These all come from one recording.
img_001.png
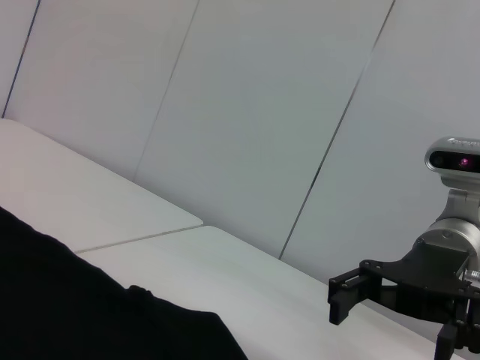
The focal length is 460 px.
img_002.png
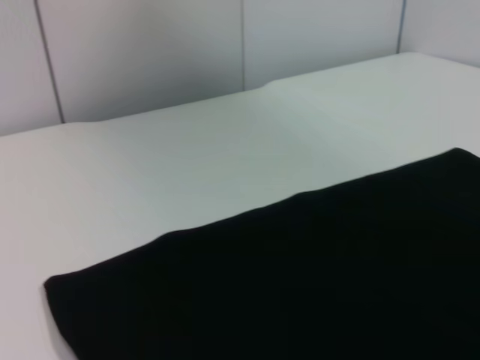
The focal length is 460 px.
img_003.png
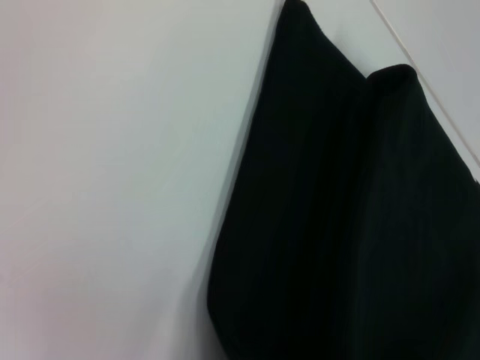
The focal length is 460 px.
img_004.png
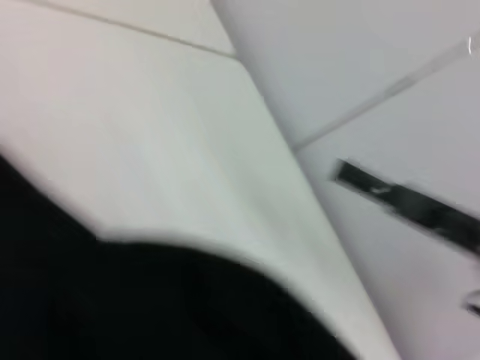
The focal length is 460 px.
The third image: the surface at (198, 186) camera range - 8 inches.
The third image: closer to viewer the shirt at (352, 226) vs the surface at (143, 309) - The surface at (143, 309).
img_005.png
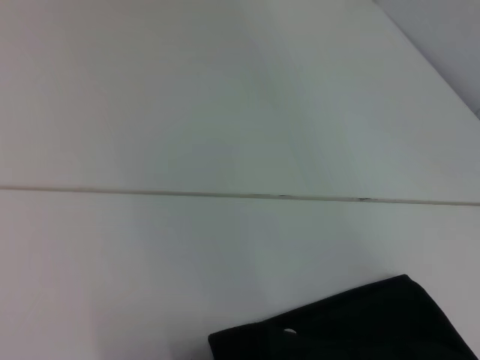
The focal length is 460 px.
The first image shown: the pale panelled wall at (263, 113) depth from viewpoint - 36 inches.
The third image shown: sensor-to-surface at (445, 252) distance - 12 inches.
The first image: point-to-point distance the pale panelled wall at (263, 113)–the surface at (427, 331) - 20 inches.
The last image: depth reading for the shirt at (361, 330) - 13 inches.
